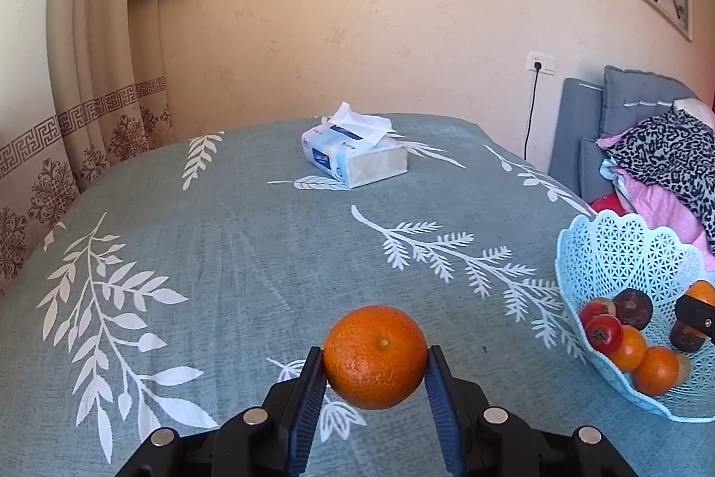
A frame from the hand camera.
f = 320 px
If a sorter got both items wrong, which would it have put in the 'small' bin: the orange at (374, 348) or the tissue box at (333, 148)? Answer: the tissue box
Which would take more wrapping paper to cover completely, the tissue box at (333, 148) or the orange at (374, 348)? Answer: the tissue box
